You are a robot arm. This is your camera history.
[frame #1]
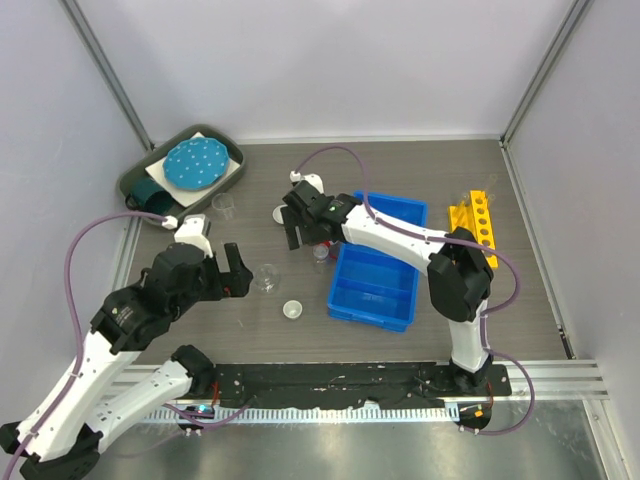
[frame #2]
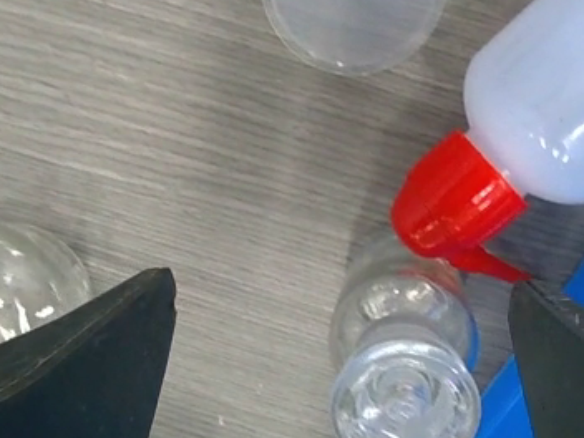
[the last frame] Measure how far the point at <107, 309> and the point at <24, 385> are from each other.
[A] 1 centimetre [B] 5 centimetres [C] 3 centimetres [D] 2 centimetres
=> C
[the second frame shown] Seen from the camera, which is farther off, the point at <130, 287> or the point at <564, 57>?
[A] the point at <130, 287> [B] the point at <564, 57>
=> B
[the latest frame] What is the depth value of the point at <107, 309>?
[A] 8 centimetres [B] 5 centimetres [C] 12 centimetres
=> C
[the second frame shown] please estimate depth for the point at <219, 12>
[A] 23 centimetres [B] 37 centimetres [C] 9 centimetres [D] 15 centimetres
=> A
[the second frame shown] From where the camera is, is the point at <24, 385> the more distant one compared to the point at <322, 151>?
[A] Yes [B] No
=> B
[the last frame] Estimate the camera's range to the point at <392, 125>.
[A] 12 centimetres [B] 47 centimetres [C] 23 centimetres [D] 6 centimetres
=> C
